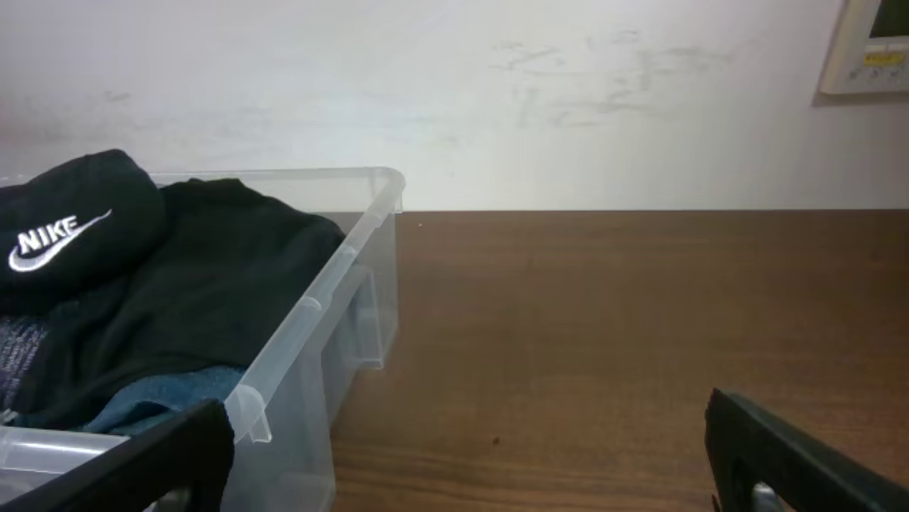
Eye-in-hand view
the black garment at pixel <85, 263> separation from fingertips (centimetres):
25
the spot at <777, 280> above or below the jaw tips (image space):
above
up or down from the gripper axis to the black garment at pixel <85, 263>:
down
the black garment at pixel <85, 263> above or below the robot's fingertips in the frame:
above
